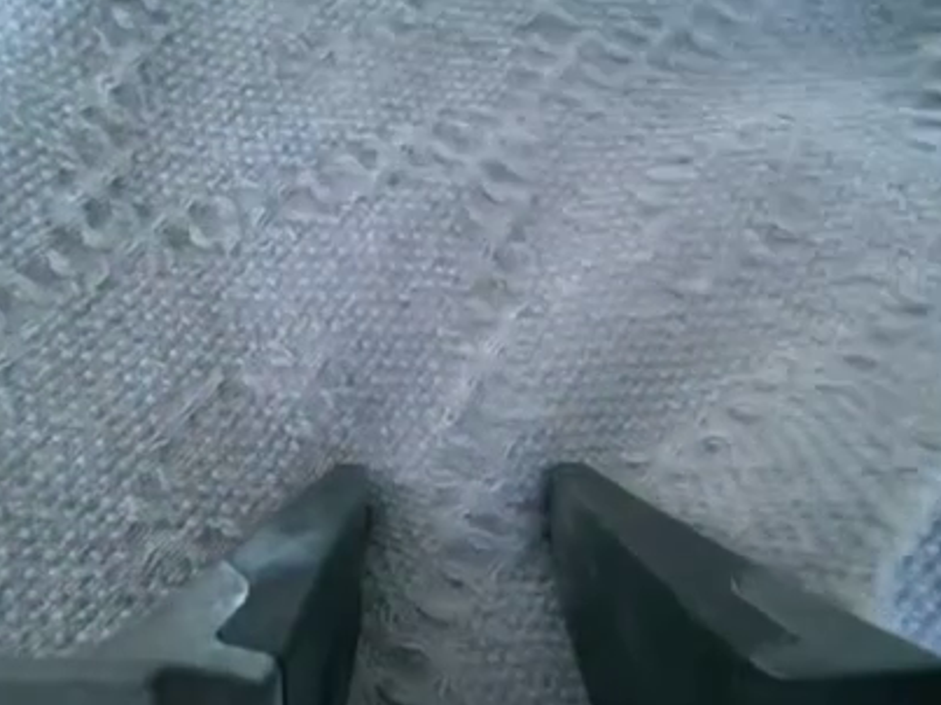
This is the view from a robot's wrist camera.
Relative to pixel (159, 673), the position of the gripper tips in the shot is higher.
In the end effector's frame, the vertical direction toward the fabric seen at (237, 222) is up.
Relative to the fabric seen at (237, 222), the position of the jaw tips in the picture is lower.
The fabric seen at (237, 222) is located 5.8 cm from the end effector's fingertips.
